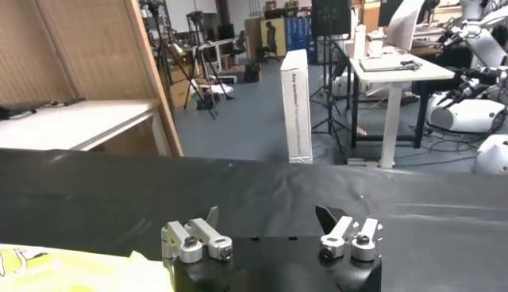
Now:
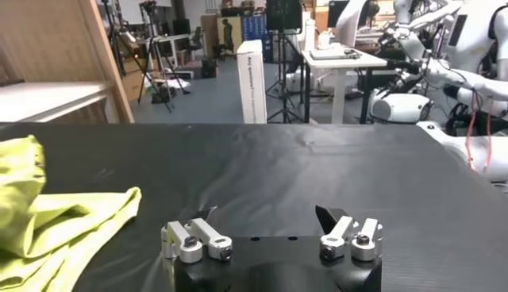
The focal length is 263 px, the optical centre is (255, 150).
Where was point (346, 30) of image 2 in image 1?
[401, 32]
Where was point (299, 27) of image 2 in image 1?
[348, 33]
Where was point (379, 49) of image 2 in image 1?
[440, 51]
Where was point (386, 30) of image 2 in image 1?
[451, 28]
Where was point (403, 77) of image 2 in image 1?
[472, 84]
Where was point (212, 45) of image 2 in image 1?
[255, 48]
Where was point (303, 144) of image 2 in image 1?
[358, 199]
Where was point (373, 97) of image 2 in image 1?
[432, 104]
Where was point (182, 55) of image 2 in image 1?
[226, 59]
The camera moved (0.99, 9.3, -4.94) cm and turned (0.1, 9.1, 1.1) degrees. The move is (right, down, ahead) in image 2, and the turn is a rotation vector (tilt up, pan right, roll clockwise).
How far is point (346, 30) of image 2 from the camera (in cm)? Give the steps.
Match in image 1: (401, 32)
Lens distortion: small
Corrected for the turn = (401, 32) rotated by (-0.1, -9.1, -1.1) degrees = (348, 39)
Shift in y = 39 - 30 = 9 px, too small to triangulate
Depth by eye ~ 228.0 cm
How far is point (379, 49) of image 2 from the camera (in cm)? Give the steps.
Match in image 1: (440, 51)
Lens distortion: small
Corrected for the turn = (440, 51) rotated by (-0.1, -9.1, -1.1) degrees = (382, 57)
Shift in y = 57 - 49 = 8 px, too small to triangulate
Depth by eye ~ 237.1 cm
